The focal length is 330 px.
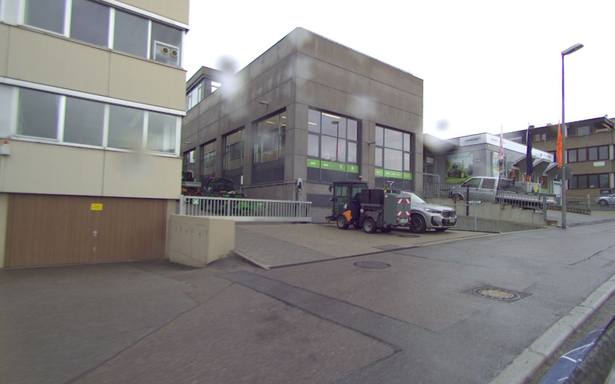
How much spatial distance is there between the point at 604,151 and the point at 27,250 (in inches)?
2347

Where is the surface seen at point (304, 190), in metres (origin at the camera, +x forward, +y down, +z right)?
(15.78, -0.07, -0.11)

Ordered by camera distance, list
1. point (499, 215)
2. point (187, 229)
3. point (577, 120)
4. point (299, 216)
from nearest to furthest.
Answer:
point (187, 229) < point (299, 216) < point (499, 215) < point (577, 120)

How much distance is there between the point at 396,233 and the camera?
41.1 feet

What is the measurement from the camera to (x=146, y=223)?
11.9m

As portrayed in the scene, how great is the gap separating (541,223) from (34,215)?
2027 centimetres

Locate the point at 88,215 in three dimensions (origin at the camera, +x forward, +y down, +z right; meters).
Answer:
(10.84, 0.73, -7.14)

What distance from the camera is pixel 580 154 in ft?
137

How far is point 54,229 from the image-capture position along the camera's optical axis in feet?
33.8

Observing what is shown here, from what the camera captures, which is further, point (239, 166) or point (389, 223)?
point (239, 166)

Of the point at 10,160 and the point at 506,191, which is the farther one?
the point at 506,191

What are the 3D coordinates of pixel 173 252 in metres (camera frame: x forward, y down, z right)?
(10.46, 1.82, -4.21)

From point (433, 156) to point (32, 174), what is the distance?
97.5 feet

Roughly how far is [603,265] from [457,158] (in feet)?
80.7

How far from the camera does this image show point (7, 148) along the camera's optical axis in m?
9.53

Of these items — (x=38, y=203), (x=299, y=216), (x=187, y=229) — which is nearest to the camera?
(x=187, y=229)

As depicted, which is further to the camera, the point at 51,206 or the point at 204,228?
the point at 51,206

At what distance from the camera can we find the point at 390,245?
9610mm

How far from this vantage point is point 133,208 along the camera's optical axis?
11.7 meters

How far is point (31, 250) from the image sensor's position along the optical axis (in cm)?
995

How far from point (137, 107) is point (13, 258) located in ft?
18.9

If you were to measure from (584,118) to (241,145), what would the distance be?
146 ft

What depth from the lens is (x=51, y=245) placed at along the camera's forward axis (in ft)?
33.6
